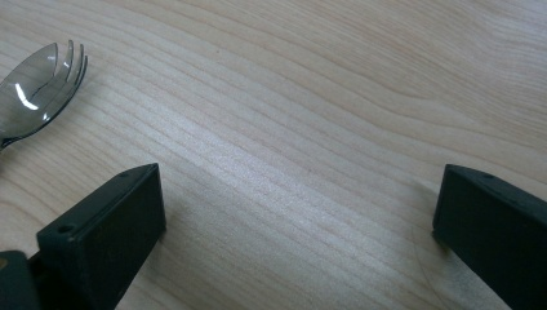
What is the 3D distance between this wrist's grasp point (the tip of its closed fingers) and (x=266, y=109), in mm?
28

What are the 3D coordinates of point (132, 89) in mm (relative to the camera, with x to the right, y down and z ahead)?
(-60, -28, 119)

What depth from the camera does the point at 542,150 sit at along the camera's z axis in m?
0.105

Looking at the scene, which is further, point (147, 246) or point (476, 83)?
point (476, 83)

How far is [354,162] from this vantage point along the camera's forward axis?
10.5 centimetres

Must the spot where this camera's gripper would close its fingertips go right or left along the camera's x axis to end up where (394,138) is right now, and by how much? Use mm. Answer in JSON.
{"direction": "right", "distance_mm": 38}

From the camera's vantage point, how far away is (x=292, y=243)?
0.313 feet

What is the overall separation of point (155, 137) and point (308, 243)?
0.071 meters

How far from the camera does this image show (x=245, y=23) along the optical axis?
13.0 centimetres

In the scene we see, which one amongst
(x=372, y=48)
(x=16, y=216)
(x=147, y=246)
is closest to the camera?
(x=147, y=246)

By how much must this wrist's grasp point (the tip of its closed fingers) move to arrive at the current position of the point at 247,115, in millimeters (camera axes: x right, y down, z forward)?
(-19, -22, 1)

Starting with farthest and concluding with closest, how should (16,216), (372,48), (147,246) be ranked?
1. (372,48)
2. (16,216)
3. (147,246)

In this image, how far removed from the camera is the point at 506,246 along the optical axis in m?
0.063

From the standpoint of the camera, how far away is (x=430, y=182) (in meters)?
0.102

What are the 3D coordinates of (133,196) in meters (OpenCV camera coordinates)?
(-0.034, 0.010, 0.068)

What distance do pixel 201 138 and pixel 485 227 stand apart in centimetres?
9.3

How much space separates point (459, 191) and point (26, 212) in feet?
0.466

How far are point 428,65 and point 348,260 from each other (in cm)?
8.9

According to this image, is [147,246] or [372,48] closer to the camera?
[147,246]

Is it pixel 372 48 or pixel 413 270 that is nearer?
pixel 413 270

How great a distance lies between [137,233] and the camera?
7.0 centimetres

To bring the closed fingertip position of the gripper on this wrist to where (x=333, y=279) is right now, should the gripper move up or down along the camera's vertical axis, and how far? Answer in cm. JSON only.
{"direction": "down", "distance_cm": 3.4}

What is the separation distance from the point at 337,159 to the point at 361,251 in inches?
1.31

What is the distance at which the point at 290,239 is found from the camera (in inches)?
3.77

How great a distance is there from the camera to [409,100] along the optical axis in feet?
0.374

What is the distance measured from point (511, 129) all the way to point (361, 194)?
6.6 cm

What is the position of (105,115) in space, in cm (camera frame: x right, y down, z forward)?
(-6.9, -1.6, 11.4)
